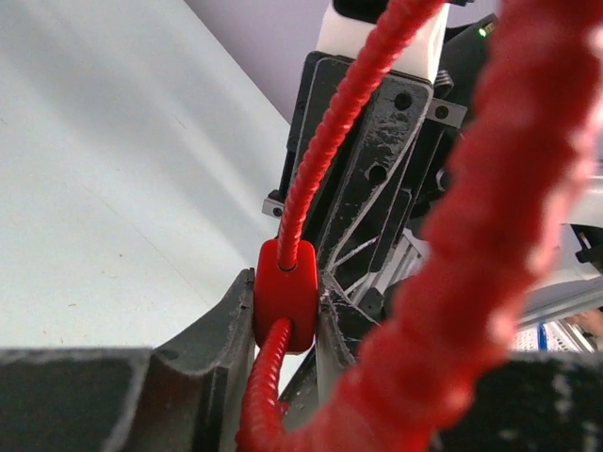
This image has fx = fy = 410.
Checking: how far is the point at (564, 327) from my camera right now? Answer in centimeters.
116.6 cm

What's the difference between how far the point at (185, 250) is and how far the point at (79, 308) is from the camera? Answer in centimeters.
11.8 cm

Which one is closer to the lens, the point at (57, 80) or the point at (205, 329), in this image?
The point at (205, 329)

I'd like to know the distance between the point at (57, 80) and the point at (202, 171). Answer in centimeters.
22.5 cm

Which is nearer to the camera, would you say: the point at (170, 257) or the point at (202, 171)?
The point at (170, 257)

Roughly how far is the point at (79, 308) from the point at (205, 329) in the actual scene? Answer in centimeters.
39.3 cm

